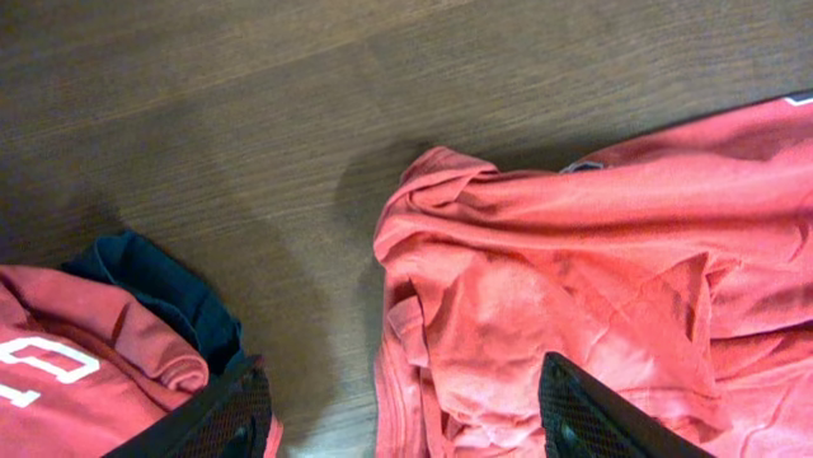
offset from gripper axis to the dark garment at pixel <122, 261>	19 centimeters to the left, 7 centimeters down
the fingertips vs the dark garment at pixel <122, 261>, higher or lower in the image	lower
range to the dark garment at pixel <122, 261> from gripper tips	26 centimeters
